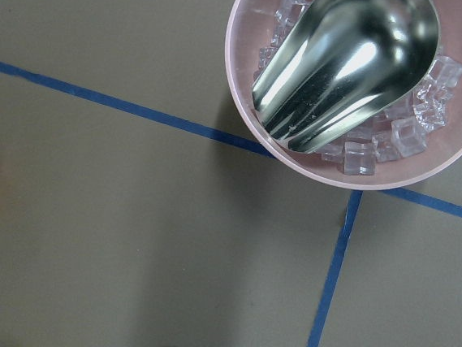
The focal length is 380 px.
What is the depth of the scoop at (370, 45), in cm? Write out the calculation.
True span ≈ 9.7 cm
Edge pixels: (312, 3), (418, 81)
Span in pixels = √((418 − 312)² + (81 − 3)²) = 132 px
Distance from the camera = focal length × true span / span in pixels = 380 × 9.7 / 132 = 27.9 cm
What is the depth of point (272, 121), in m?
0.300
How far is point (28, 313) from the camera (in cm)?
34.4
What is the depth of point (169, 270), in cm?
34.8
